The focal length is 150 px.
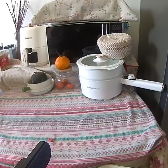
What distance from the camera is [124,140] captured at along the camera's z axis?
0.471 metres

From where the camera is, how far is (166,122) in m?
0.643

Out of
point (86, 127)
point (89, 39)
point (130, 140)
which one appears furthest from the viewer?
point (89, 39)

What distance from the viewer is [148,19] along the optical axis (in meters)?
0.806

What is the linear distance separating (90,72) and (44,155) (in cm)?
56.5

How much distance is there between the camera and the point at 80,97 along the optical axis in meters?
0.772

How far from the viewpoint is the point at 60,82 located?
85.6cm

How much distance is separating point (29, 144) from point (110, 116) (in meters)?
0.349

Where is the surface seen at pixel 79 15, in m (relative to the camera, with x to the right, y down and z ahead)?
(-0.041, -0.372, 0.752)

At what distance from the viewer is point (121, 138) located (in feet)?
1.587

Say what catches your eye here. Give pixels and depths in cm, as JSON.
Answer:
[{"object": "striped tablecloth", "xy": [73, 120], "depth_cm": 60.7}, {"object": "tiny red scrap", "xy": [50, 139], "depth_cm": 51.9}]

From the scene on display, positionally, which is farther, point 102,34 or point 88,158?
point 102,34

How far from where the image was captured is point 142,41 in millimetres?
971

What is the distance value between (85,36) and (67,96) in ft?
1.142

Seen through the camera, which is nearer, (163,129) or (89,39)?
(163,129)

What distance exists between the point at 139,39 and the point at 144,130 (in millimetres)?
783

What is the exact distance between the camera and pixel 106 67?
628 mm

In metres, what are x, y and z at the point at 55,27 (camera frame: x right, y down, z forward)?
(-0.173, -0.322, 0.802)
